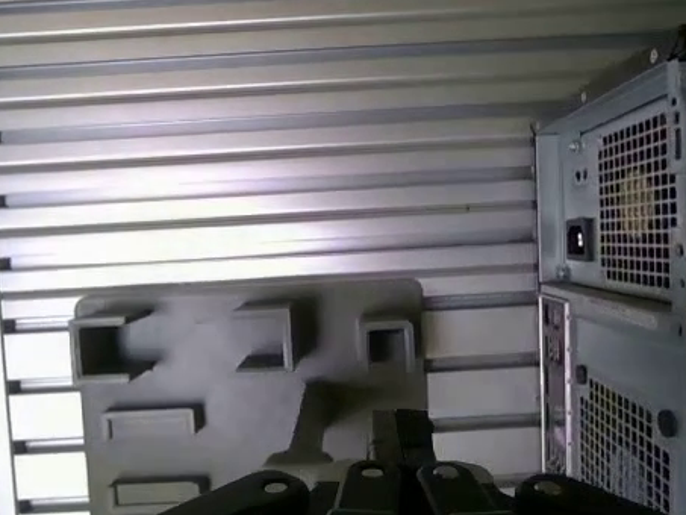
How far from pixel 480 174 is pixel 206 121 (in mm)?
173

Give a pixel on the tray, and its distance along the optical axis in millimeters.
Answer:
[167, 383], 372 millimeters

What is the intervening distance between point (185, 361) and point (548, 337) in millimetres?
222

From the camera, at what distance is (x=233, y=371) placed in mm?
372

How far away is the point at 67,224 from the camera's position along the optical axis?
0.379 m

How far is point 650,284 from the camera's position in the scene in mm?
257

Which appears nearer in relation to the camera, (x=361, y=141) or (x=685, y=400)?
(x=685, y=400)

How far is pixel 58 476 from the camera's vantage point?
0.383m

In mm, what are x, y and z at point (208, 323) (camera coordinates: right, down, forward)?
(-84, 41, 372)

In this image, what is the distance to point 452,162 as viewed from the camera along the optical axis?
372 millimetres

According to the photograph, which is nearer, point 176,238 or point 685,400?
point 685,400

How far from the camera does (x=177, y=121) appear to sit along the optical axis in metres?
0.374

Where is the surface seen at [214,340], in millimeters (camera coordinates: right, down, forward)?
(-80, 51, 372)

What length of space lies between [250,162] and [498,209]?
0.516ft

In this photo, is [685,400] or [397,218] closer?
[685,400]

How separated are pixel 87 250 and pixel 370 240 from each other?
0.587ft

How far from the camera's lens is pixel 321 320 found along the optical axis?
0.373 m

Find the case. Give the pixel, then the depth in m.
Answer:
(638, 203), 0.267 m

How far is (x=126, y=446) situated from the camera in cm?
37.3
